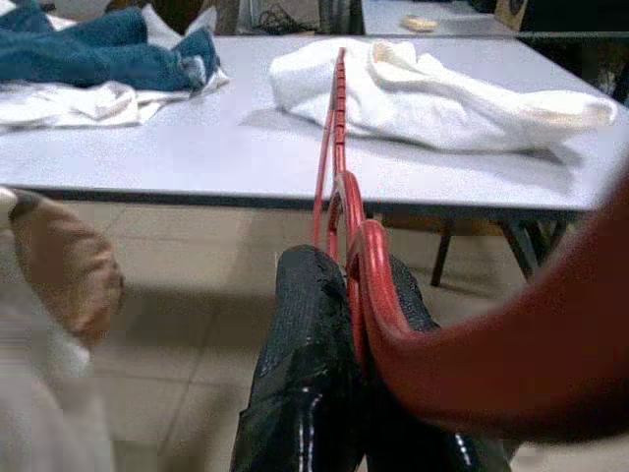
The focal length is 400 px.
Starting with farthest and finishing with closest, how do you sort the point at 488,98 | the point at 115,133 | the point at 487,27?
the point at 487,27
the point at 115,133
the point at 488,98

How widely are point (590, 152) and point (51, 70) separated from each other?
651 millimetres

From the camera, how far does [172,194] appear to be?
37.7 cm

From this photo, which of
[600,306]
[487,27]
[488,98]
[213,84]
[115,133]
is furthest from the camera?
[487,27]

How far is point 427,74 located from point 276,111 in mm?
194

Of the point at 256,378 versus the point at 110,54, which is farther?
the point at 110,54

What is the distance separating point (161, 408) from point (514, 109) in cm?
94.5

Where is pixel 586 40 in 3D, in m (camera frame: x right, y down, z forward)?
(0.621, -0.439, 0.917)

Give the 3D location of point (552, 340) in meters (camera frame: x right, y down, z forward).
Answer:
(0.031, 0.014, 0.053)

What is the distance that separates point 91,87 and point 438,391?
2.072 ft

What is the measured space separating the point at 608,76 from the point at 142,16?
1040 mm

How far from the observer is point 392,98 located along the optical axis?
422 millimetres

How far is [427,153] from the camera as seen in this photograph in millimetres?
410

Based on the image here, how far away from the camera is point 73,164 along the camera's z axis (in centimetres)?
42.1

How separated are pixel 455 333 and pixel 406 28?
1.062 m

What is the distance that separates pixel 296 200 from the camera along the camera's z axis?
365 mm

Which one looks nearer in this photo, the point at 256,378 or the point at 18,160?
the point at 256,378

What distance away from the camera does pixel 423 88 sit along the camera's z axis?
412 mm

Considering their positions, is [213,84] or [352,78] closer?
[352,78]

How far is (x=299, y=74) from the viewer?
0.465 metres

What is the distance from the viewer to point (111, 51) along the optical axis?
56.4 centimetres

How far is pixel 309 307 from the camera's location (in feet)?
0.218

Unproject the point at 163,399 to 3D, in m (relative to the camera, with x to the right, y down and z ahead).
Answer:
(-0.362, 0.399, 0.958)
